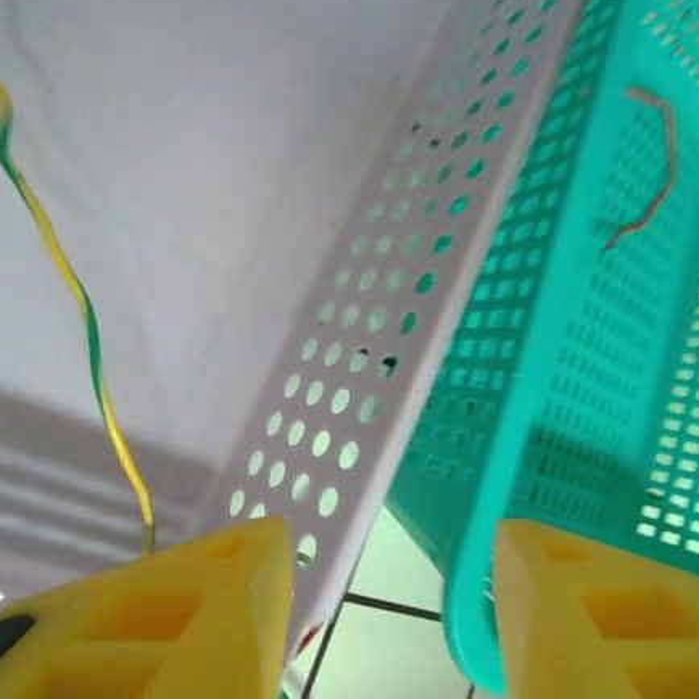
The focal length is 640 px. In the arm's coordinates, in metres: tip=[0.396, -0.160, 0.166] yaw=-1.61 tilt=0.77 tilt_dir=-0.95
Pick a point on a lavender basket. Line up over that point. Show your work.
Lavender basket: at (403, 297)
Going straight down, the gripper lands at: (116, 410)
Gap right in the image ≈ 0.074 m
Gap up in the image ≈ 0.038 m
Image right, in the arm's axes = (cos(yaw), sin(yaw)) = (cos(-1.61), sin(-1.61)) = (-0.039, -0.999)
Image up, in the arm's axes = (-sin(yaw), cos(yaw)) = (0.999, -0.039)
Move = gap right × image right + gap up × image up = 0.074 × (-0.039, -0.999) + 0.038 × (0.999, -0.039) = (0.035, -0.075) m
Goal = tip + move = (0.396, -0.160) + (0.035, -0.075) = (0.431, -0.235) m
Length of the move = √(0.035² + (-0.075)²) = 0.083 m
Lined up to begin with (within 0.02 m)? 0.083 ≥ 0.02, so no
